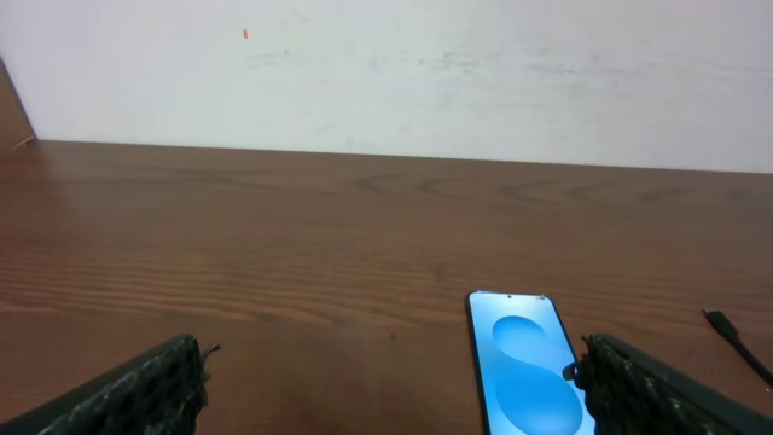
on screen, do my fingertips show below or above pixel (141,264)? below
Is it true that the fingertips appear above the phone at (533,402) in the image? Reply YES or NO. YES
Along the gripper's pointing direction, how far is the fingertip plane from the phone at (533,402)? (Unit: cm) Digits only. 10.7
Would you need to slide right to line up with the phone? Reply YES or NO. YES
